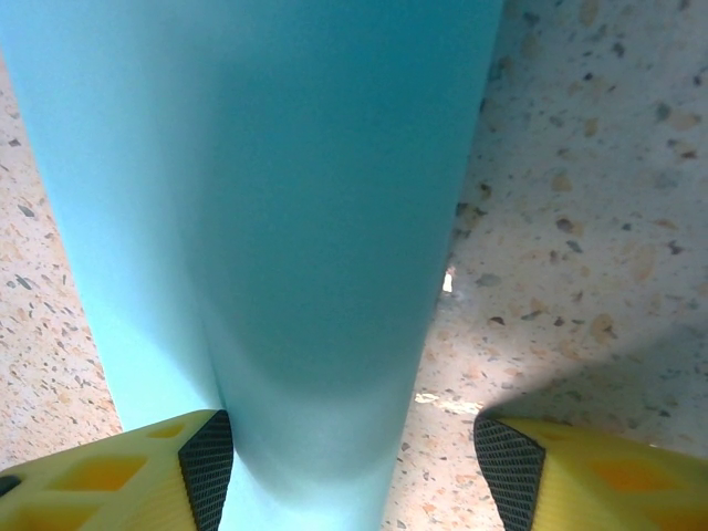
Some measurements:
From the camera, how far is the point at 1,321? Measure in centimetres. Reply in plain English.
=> 13.3 cm from the camera.
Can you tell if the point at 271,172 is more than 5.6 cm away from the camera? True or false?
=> true
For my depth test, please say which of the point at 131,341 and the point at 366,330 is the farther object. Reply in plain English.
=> I think the point at 131,341.
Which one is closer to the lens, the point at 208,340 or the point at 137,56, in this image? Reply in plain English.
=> Looks like the point at 137,56.
